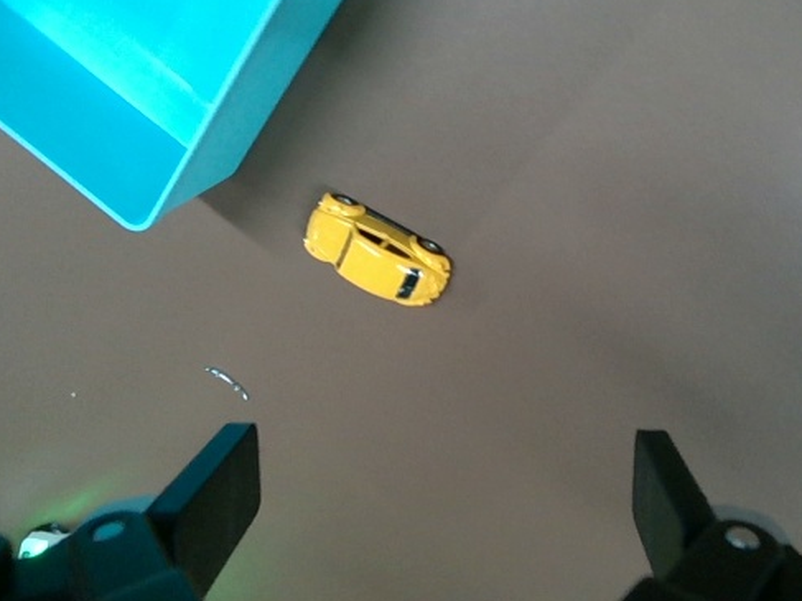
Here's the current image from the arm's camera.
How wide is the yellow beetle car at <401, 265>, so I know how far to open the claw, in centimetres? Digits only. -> 5.0
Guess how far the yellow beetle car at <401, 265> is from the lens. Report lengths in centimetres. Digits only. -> 43.0
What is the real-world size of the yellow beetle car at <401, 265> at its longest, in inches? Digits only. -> 4.2
